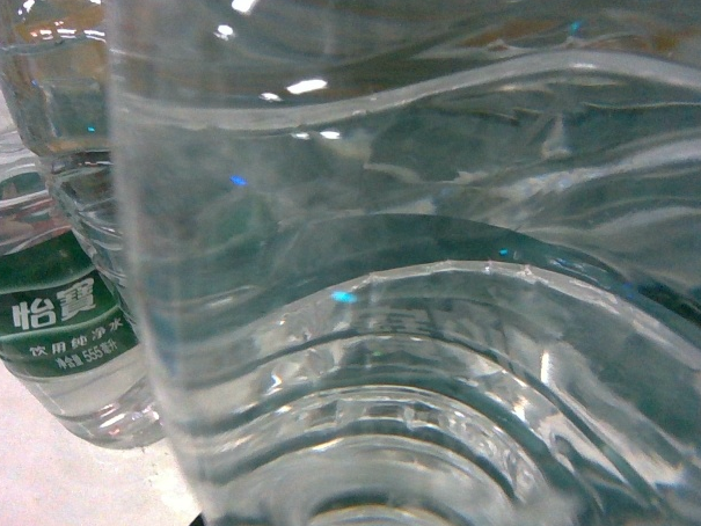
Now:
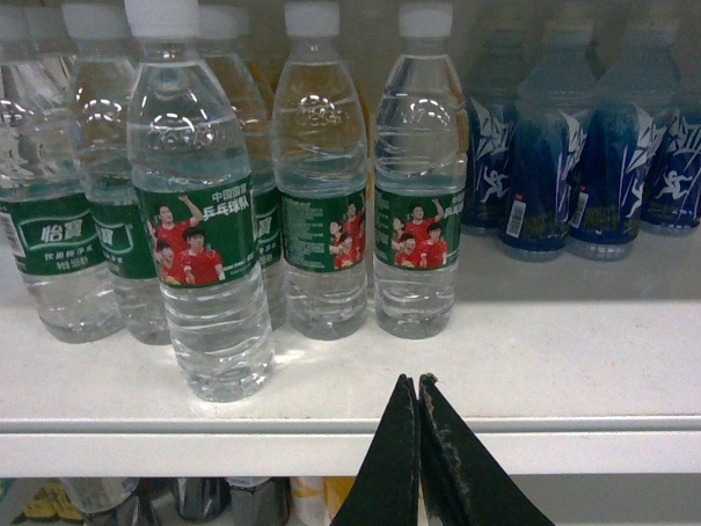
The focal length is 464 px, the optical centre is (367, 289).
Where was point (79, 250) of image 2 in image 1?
[96, 333]
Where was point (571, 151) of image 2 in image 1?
out of view
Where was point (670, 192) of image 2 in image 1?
out of view
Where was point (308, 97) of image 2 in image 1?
out of view
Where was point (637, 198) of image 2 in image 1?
out of view
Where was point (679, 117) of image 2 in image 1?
out of view
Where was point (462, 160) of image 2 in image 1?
out of view
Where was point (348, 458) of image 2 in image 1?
out of view
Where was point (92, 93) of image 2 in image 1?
out of view
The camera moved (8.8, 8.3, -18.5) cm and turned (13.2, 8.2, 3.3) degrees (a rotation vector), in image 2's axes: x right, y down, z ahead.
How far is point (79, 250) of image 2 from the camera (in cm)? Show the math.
Same point in image 1: (96, 333)
Lens distortion: small
Corrected for the turn = (96, 333) rotated by (-13.2, -8.2, -3.3) degrees = (-15, 477)
Parallax in y = 477 - 250 = 227 px
Pixels from centre = 477 - 289 = 188 px
Depth = (focal length · move down - pixels from centre · move ahead) / parallax = (464 · 8.3 - 188 · (-18.5)) / 227 = (3851.2 - (-3478)) / 227 = 7329.2 / 227 = 32.3 cm
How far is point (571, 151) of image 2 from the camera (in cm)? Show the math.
Same point in image 1: out of view, so can't triangulate
Depth ≈ 41.7 cm
